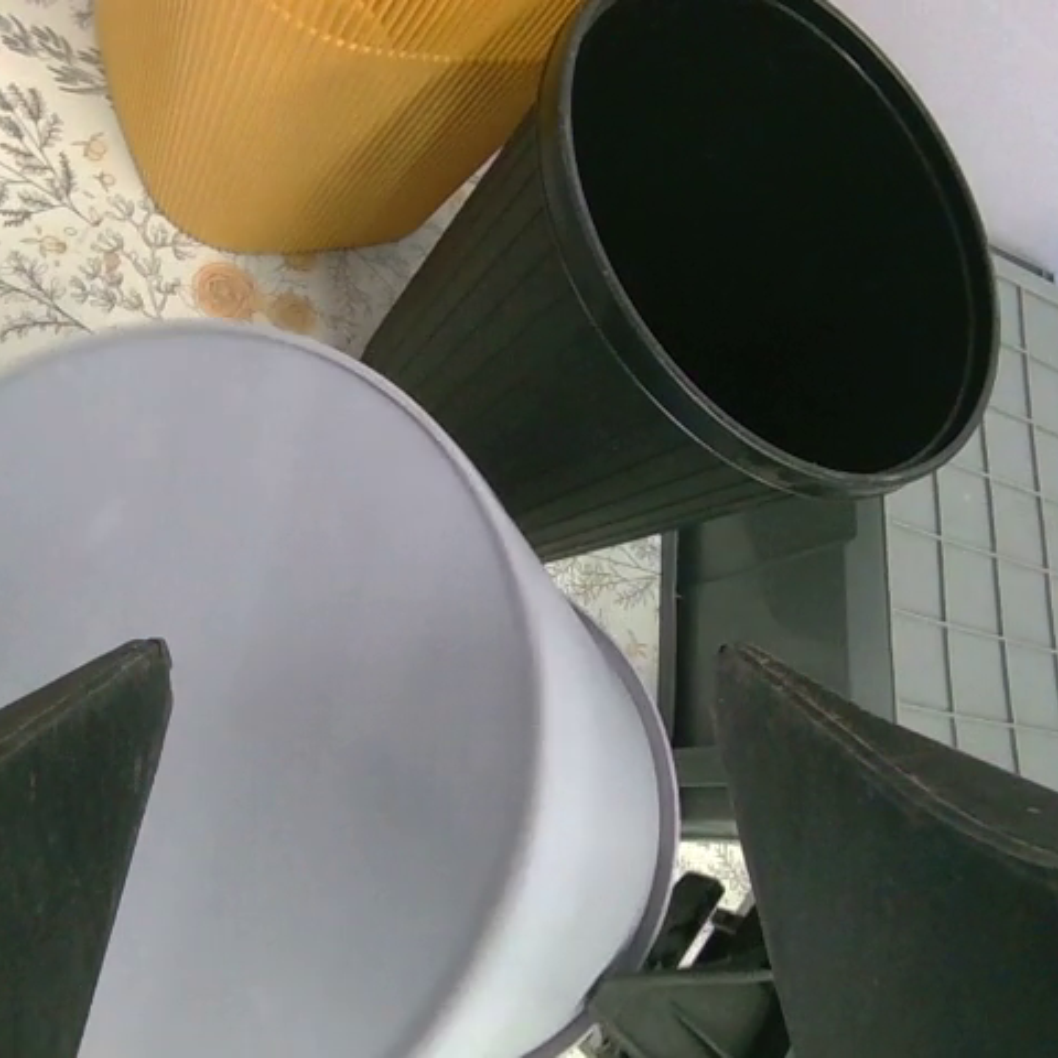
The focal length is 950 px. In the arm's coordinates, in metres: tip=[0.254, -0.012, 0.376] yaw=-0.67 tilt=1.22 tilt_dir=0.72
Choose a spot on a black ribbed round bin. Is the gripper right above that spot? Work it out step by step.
Black ribbed round bin: pixel (688, 331)
Going straight down, the gripper lands at: (117, 777)
Error right in the image ≈ 0.267 m
Error up in the image ≈ 0.247 m
Image right, in the arm's axes = (cos(yaw), sin(yaw)) = (cos(-0.67), sin(-0.67)) = (0.784, -0.621)
Image up, in the arm's axes = (-sin(yaw), cos(yaw)) = (0.621, 0.784)
Move = error right * image right + error up * image up = 0.267 * (0.784, -0.621) + 0.247 * (0.621, 0.784) = (0.363, 0.028) m
Target = tip + move = (0.254, -0.012) + (0.363, 0.028) = (0.617, 0.016) m
Distance to move = sqrt(0.363^2 + 0.028^2) = 0.364 m
Lined up (within 0.02 m)? 0.364 >= 0.02, so no
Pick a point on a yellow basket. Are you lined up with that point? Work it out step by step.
Yellow basket: pixel (311, 111)
Going straight down, the gripper lands at: (117, 777)
Error right in the image ≈ 0.032 m
Error up in the image ≈ 0.283 m
Image right, in the arm's axes = (cos(yaw), sin(yaw)) = (cos(-0.67), sin(-0.67)) = (0.784, -0.621)
Image up, in the arm's axes = (-sin(yaw), cos(yaw)) = (0.621, 0.784)
Move = error right * image right + error up * image up = 0.032 * (0.784, -0.621) + 0.283 * (0.621, 0.784) = (0.201, 0.202) m
Target = tip + move = (0.254, -0.012) + (0.201, 0.202) = (0.455, 0.190) m
Distance to move = sqrt(0.201^2 + 0.202^2) = 0.285 m
Lined up (within 0.02 m)? 0.285 >= 0.02, so no
